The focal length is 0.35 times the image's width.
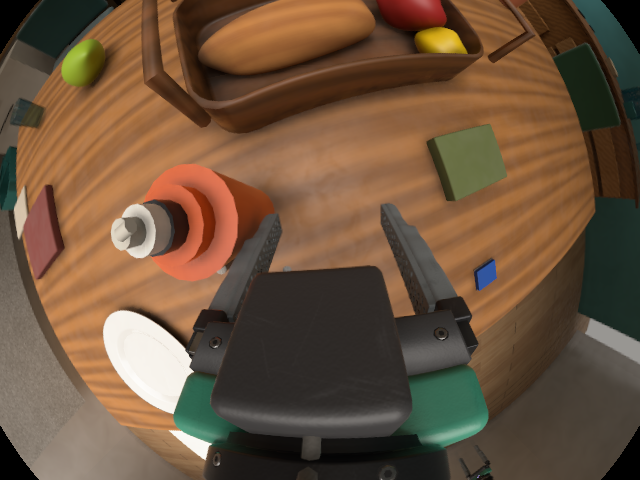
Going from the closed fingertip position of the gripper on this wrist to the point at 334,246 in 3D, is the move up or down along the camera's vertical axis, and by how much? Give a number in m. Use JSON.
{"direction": "down", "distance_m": 0.025}

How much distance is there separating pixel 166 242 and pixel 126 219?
0.025 meters

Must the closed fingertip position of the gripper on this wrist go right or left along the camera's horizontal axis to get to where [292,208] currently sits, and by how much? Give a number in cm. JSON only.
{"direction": "left", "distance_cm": 4.3}

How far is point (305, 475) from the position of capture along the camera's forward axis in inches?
0.78

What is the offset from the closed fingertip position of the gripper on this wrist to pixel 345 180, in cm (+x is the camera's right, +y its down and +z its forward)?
(2.6, -6.1, 11.5)

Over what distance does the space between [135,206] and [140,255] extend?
0.065 ft

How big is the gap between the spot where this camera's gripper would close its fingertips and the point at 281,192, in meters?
0.132

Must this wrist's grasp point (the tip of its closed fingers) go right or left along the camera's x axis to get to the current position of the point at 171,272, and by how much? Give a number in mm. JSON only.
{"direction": "left", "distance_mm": 97}

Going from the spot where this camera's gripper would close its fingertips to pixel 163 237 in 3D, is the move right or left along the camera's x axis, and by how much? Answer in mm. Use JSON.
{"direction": "left", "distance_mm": 71}

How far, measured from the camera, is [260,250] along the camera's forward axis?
12.3 centimetres

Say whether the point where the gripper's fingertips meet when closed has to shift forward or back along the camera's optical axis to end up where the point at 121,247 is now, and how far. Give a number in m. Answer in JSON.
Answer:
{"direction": "back", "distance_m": 0.109}

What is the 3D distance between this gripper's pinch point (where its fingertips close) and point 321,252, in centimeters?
13.1

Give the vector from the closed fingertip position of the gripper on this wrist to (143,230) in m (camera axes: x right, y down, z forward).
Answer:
(-0.075, 0.013, -0.101)

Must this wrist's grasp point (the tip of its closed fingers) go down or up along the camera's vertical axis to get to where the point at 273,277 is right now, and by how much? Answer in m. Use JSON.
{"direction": "down", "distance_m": 0.025}

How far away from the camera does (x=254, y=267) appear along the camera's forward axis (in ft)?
0.366

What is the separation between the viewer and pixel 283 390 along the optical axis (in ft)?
0.089

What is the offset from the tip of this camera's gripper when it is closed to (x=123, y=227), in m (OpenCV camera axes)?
(-0.074, 0.013, -0.113)

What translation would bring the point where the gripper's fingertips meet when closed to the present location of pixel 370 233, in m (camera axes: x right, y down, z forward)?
(0.061, 0.008, 0.128)

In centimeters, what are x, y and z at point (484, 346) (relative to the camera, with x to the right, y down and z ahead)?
(129.2, 83.6, 127.4)

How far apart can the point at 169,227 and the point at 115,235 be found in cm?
2.6
